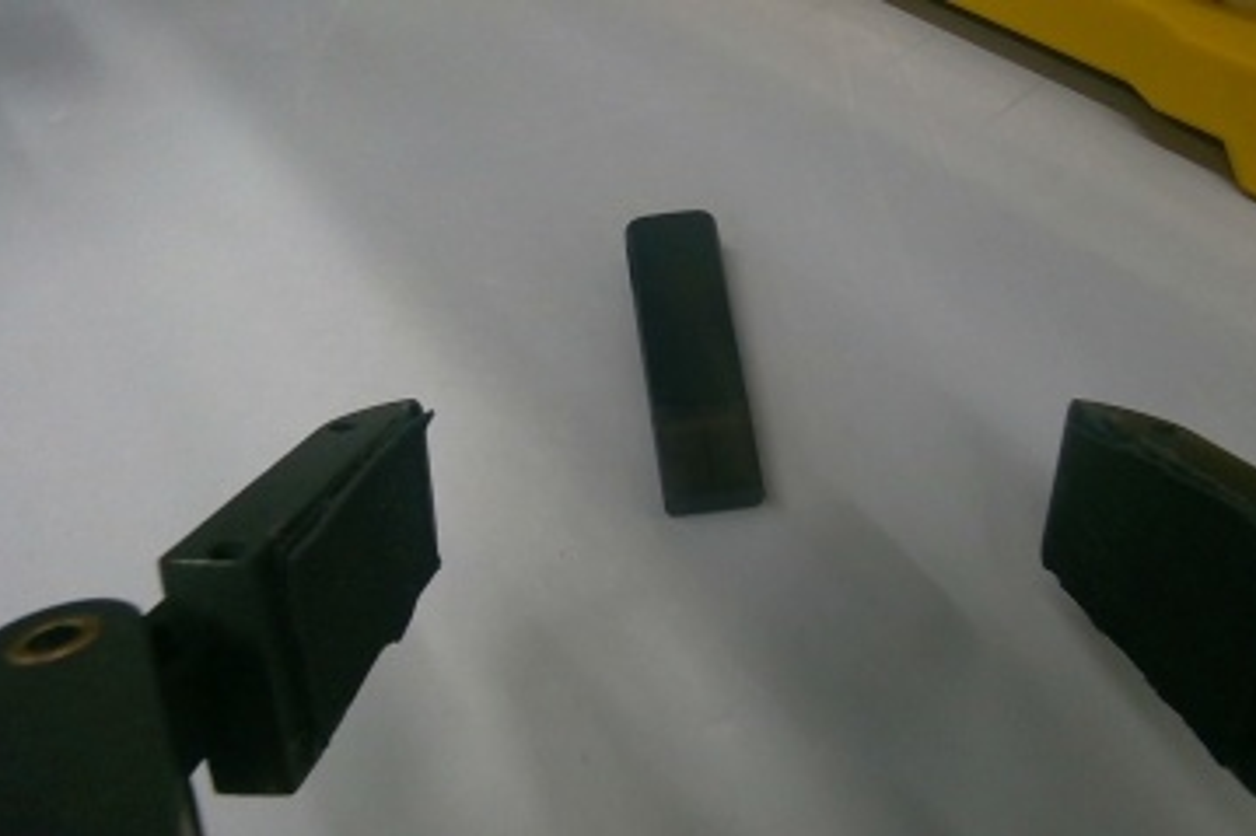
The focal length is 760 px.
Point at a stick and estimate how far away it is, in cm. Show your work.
Pixel: (690, 358)
Opposite edges: (643, 369), (740, 354)
Apparent size = sqrt((740 - 643)**2 + (369 - 354)**2) = 98 px
Real size ~ 1.7 cm
Distance = focal length * real size / apparent size = 760 * 1.7 / 98 = 13.2 cm
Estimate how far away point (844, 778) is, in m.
0.101
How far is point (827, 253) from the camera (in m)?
0.154
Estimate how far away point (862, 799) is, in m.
0.100
